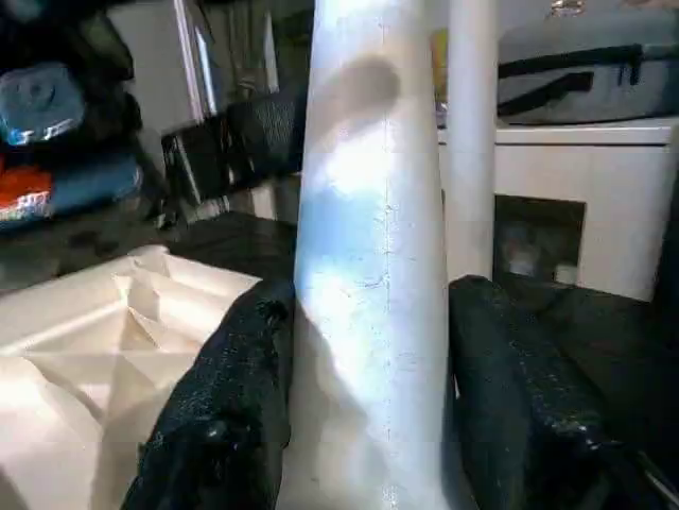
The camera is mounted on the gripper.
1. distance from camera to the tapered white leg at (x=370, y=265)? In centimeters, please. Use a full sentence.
The tapered white leg at (x=370, y=265) has a depth from the camera of 9 centimeters.
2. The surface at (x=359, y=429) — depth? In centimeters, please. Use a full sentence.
The surface at (x=359, y=429) lies at roughly 8 centimeters from the camera.
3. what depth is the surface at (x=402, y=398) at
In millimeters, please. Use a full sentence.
The distance from the camera to the surface at (x=402, y=398) is 84 millimeters.
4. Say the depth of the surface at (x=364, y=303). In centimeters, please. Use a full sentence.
Seen from the camera, the surface at (x=364, y=303) lies at a depth of 9 centimeters.
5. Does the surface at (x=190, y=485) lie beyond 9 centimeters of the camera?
nope
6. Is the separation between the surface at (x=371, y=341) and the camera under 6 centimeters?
nope
